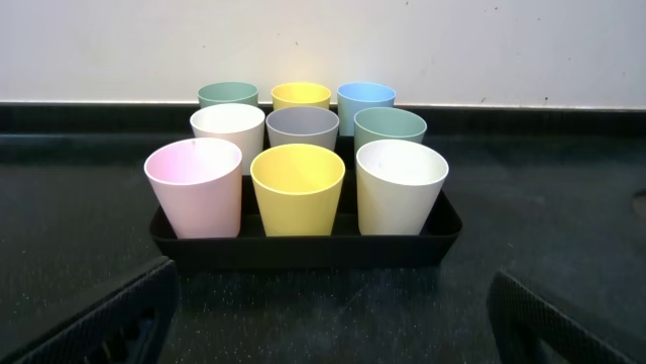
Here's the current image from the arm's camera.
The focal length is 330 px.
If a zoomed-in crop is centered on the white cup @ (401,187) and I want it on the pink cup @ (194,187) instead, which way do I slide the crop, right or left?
Left
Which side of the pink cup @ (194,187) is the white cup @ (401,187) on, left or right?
Right
